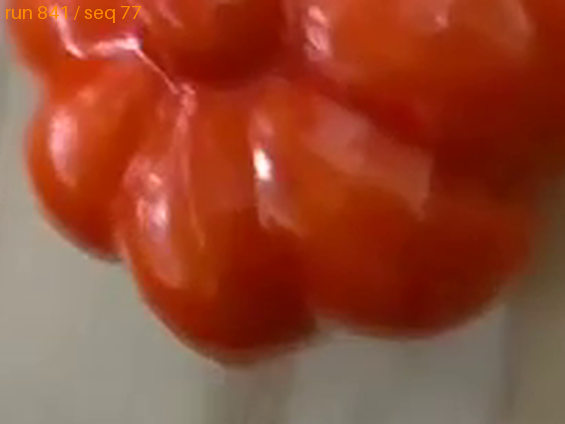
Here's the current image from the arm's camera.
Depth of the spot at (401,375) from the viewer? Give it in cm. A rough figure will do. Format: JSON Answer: {"answer_cm": 15}
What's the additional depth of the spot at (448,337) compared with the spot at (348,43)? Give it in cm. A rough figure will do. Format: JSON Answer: {"answer_cm": 6}
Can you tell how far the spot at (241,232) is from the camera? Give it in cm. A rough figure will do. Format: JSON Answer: {"answer_cm": 9}
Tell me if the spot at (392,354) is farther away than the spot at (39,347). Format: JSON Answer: {"answer": false}
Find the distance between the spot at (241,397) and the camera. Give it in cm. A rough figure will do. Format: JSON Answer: {"answer_cm": 16}
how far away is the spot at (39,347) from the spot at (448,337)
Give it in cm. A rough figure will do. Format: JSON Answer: {"answer_cm": 8}
